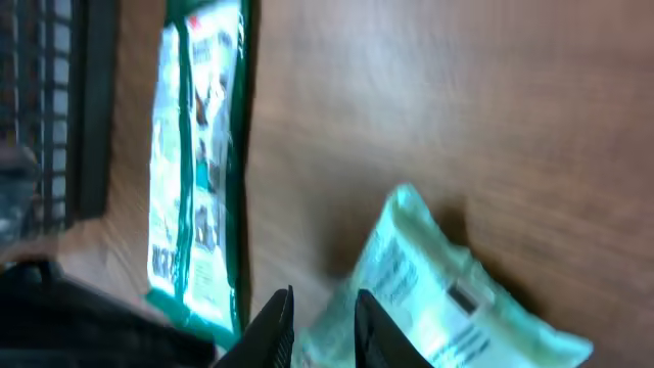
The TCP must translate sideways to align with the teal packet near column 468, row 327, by 48 millimeters to the right.
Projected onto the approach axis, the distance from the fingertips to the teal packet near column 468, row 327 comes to 8 millimeters.
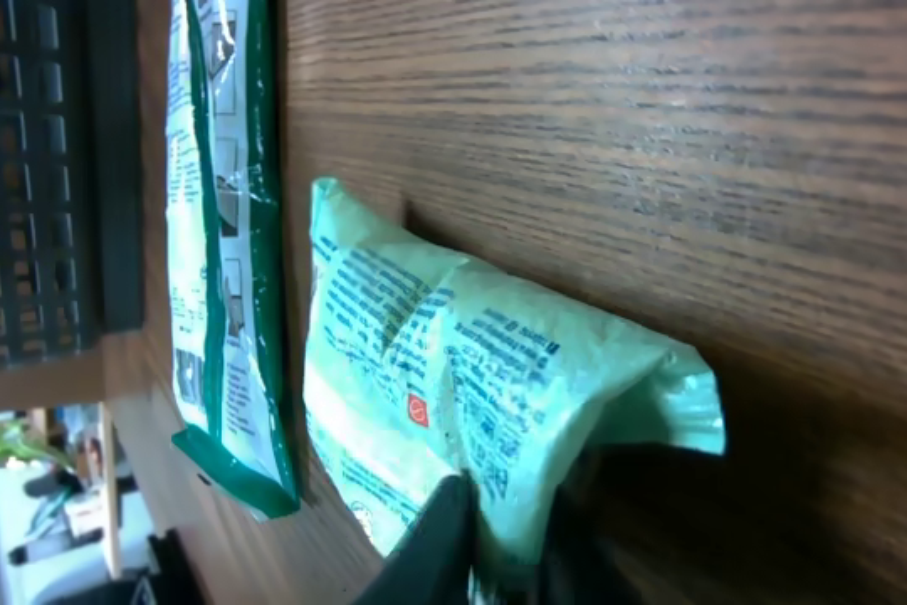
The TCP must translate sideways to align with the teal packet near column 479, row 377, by 3 millimeters to the left.
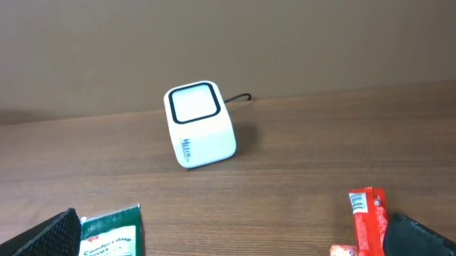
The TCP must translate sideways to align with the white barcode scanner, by 53 millimeters to the left.
